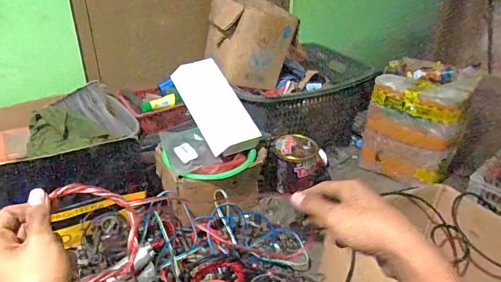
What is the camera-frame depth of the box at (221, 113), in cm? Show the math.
Edge pixels: (191, 62), (242, 151)
Actual size parallel to the image plane: about 31.2 cm
Size in the image = sqrt((242 - 191)^2 + (151 - 62)^2) = 103 px
Focal length: about 390 px
Distance = focal length * actual size / size in the image = 390 * 31.2 / 103 = 118.1 cm
